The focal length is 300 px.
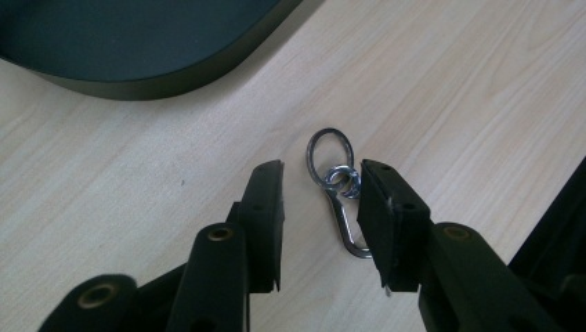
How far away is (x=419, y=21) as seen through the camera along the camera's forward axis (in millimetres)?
168

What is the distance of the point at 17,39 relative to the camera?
0.13m

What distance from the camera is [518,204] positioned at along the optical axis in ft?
0.56

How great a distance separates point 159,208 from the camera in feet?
0.46

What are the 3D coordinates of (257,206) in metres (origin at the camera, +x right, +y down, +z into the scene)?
(-0.009, 0.011, 0.079)

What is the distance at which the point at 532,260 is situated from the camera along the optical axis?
21.1 centimetres

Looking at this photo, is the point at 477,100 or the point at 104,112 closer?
the point at 104,112

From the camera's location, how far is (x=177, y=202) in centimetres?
14.1

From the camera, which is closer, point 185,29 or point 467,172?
point 185,29

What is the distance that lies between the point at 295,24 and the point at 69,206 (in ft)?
0.45

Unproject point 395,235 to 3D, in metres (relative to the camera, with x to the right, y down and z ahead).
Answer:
(0.026, 0.018, 0.076)

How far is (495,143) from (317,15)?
0.408 feet

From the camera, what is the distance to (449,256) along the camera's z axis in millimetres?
63

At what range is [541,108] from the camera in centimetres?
17.9

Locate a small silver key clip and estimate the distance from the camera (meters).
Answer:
(336, 198), 0.152 meters

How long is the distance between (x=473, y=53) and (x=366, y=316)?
0.521 ft

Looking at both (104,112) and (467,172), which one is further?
(467,172)

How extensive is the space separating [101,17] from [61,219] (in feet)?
0.31
